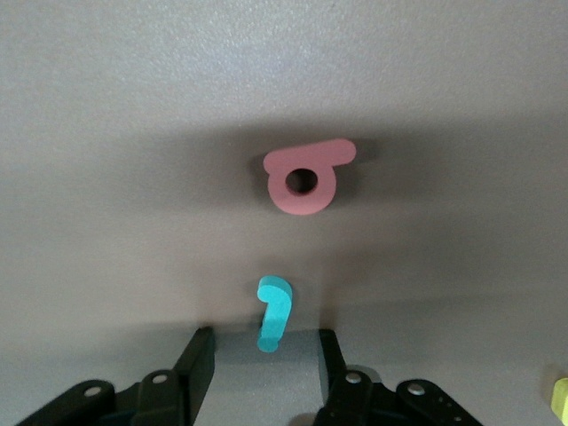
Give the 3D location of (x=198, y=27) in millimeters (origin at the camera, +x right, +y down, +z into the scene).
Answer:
(-30, -64, 115)

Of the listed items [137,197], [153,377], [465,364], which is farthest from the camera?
[465,364]

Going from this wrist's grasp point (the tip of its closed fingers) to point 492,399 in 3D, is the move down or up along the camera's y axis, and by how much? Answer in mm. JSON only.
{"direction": "down", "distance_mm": 25}

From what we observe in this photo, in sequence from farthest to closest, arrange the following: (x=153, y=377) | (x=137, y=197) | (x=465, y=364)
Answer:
(x=465, y=364), (x=137, y=197), (x=153, y=377)

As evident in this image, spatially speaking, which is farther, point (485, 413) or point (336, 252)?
point (485, 413)

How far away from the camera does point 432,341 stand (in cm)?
15.3

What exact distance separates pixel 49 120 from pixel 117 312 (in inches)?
3.30

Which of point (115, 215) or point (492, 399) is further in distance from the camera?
point (492, 399)

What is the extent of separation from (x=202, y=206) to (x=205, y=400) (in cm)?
10.0

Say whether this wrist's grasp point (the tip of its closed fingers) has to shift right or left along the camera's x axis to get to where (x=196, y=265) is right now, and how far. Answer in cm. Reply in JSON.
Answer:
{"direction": "left", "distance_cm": 2.7}

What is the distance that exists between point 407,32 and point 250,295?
0.115m

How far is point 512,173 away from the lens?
12.8 centimetres

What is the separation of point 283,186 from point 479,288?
0.094 m

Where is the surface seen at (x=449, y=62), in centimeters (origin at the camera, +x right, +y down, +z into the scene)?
(5.6, -5.3, 11.6)

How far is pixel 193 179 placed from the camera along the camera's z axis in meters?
0.132

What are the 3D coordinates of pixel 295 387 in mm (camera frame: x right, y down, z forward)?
(4, 81, 163)

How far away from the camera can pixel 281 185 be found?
12.5 cm

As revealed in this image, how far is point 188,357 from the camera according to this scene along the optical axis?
133mm

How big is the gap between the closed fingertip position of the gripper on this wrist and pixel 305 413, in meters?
0.040

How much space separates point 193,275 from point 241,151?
57 millimetres

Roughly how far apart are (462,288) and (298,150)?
0.299 ft

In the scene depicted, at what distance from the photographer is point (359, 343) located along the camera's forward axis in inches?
6.08

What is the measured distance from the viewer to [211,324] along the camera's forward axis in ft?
0.502

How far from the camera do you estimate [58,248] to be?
0.143 metres

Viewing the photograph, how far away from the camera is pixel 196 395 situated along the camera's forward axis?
0.433 feet

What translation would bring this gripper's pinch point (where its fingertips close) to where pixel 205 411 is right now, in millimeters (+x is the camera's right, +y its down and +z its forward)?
(-30, 35, 6)

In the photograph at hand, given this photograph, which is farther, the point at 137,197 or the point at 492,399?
the point at 492,399
